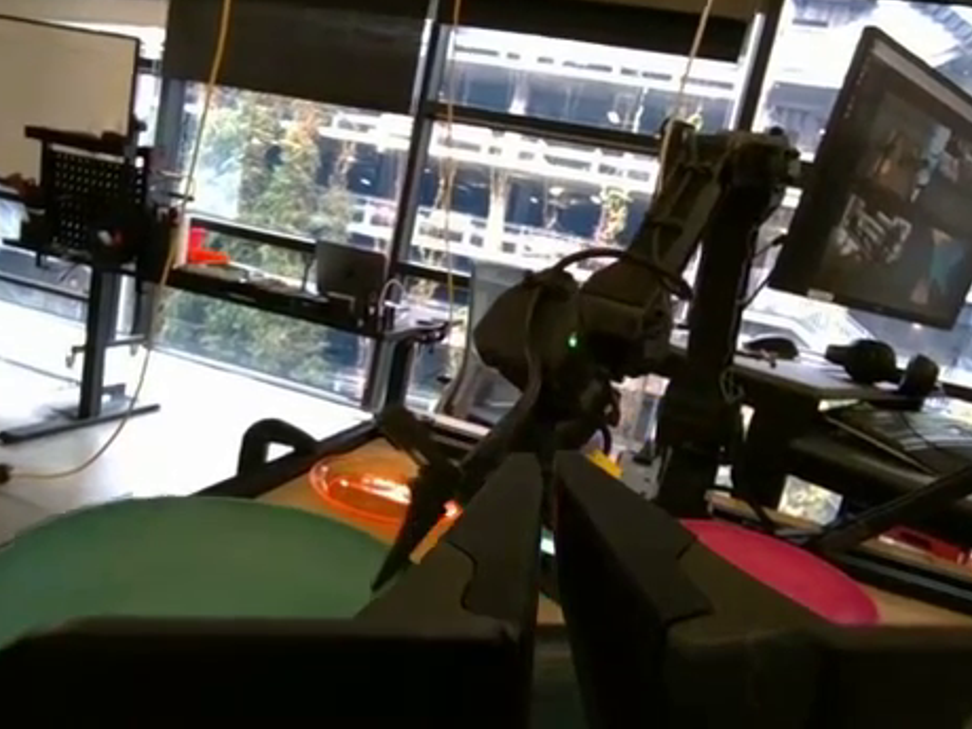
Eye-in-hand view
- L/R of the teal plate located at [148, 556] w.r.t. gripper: left
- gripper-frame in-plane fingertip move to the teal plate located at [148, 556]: 0.23 metres to the left, 0.22 metres down
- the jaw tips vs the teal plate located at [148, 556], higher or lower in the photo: higher
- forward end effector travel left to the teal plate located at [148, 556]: 0.28 metres
